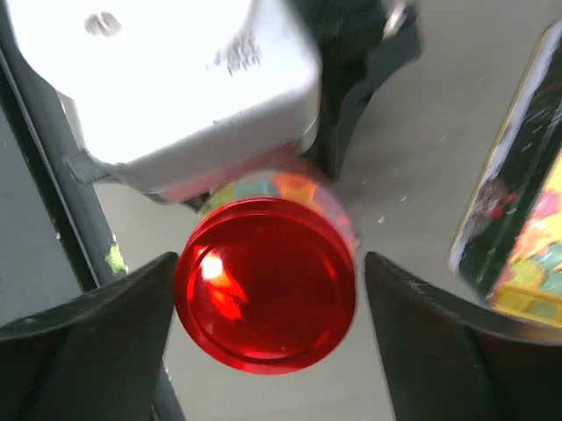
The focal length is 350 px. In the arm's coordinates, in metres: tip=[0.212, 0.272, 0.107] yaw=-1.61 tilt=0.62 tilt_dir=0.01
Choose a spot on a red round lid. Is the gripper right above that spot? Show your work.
Red round lid: pixel (264, 288)
Spot straight below the gripper: (272, 259)
Offset right in the picture ≈ -0.001 m
Offset up in the picture ≈ 0.001 m
Picture right, in the arm's axes = (cos(yaw), sin(yaw)) = (cos(-1.61), sin(-1.61)) = (-0.039, -0.999)
Picture up, in the arm's axes = (-sin(yaw), cos(yaw)) = (0.999, -0.039)
Move = offset right × picture right + offset up × picture up = -0.001 × (-0.039, -0.999) + 0.001 × (0.999, -0.039) = (0.001, 0.001) m
Goal = tip + move = (0.212, 0.272) + (0.001, 0.001) = (0.213, 0.273) m
Distance to move = √(0.001² + 0.001²) = 0.001 m
Lined up (within 0.02 m)? 0.001 < 0.02, so yes
